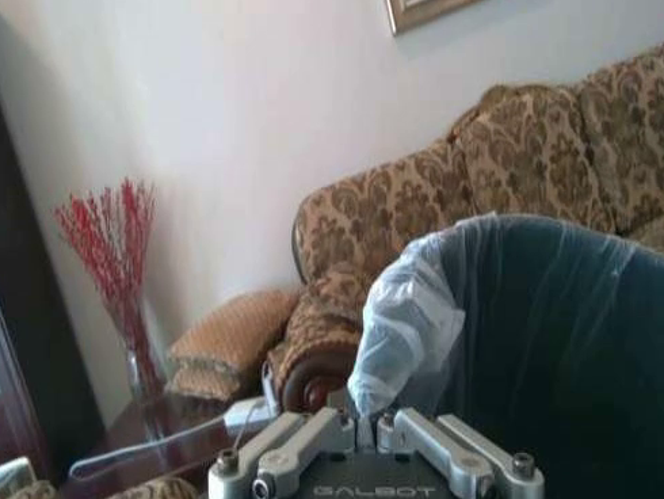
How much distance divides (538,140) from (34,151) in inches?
88.36

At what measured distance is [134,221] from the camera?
78.79 inches

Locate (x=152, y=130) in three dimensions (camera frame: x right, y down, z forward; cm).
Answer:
(-83.1, -41.3, 204.6)

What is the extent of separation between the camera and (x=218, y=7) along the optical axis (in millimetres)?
2014

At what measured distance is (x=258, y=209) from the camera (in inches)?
82.52

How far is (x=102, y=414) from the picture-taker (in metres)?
2.146

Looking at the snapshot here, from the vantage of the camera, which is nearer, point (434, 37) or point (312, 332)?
point (312, 332)

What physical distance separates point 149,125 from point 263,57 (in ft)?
1.894

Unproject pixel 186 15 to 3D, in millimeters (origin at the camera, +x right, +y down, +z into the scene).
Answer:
(-662, -799, 2010)

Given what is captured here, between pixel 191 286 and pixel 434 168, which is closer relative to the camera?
pixel 434 168

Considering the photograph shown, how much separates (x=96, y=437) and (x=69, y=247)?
2.241 ft

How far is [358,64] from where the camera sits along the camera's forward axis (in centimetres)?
207.0

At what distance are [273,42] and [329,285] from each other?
1056 mm

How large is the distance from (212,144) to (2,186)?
873 mm

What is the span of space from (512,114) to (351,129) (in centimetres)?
71.6

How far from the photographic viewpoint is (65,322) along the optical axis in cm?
206.3

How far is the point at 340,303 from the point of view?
4.586ft

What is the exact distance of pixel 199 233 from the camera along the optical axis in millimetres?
2092

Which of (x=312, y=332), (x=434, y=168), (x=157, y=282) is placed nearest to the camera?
(x=312, y=332)

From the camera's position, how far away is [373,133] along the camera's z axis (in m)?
2.098

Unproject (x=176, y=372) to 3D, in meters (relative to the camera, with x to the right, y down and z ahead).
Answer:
(-0.619, 0.367, 1.755)

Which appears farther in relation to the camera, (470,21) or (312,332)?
(470,21)

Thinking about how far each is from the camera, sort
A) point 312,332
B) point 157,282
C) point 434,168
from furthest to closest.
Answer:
point 157,282 → point 434,168 → point 312,332
